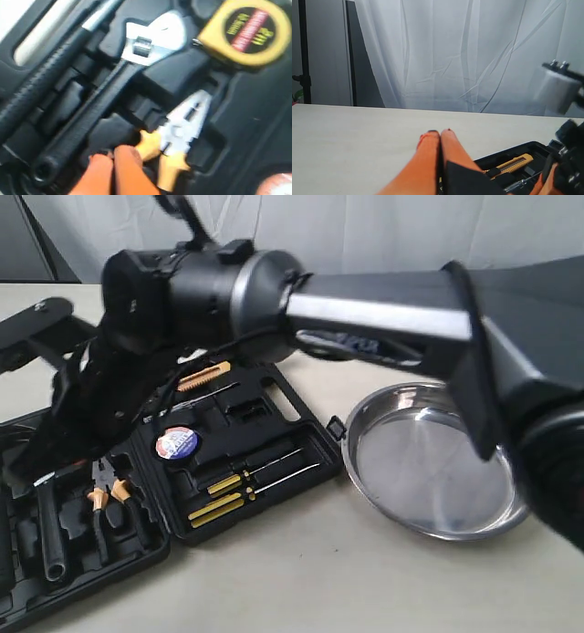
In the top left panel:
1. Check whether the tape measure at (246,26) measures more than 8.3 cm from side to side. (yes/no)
No
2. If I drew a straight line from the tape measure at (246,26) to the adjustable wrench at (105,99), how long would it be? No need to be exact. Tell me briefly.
My estimate is 13 cm.
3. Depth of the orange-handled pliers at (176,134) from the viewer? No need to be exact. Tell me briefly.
22 cm.
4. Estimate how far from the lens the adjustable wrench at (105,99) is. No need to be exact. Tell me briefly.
Maybe 23 cm.
